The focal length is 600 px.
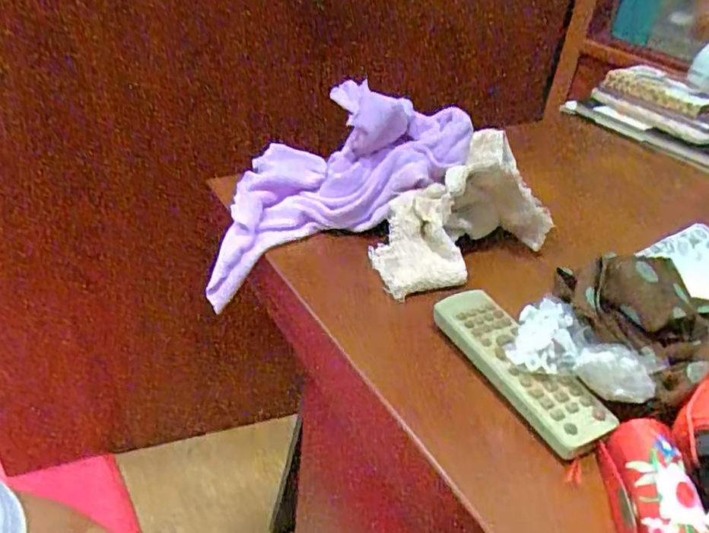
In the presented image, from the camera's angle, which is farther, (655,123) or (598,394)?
(655,123)

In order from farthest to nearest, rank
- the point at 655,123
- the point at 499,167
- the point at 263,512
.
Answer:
the point at 263,512
the point at 655,123
the point at 499,167

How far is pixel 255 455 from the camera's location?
1.21 m

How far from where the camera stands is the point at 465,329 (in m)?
0.36

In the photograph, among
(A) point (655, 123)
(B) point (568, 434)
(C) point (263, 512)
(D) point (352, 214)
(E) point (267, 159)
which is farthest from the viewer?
(C) point (263, 512)

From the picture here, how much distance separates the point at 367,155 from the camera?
0.45 meters

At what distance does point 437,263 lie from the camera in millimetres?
423

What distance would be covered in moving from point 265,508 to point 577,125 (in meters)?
0.87

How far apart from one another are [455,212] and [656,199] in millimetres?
315

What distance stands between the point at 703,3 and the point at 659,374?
33.99 inches

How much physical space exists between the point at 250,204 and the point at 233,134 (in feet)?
0.30

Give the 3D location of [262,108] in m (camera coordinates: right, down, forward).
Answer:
(-0.073, -0.124, 0.469)

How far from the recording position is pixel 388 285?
16.13 inches

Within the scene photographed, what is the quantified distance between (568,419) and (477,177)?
6.79 inches

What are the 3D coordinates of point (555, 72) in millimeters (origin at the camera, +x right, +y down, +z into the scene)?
(388, -373, 1152)

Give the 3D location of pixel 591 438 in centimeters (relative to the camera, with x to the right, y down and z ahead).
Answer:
(12.1, 8.8, 30.6)

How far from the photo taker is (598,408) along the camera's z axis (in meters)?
0.32

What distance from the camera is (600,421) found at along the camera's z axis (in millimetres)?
314

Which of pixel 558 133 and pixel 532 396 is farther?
pixel 558 133

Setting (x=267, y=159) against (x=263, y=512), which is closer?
(x=267, y=159)

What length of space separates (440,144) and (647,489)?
10.94 inches

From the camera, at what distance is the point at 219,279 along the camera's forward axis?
45.7 cm

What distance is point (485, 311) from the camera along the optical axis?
0.37m
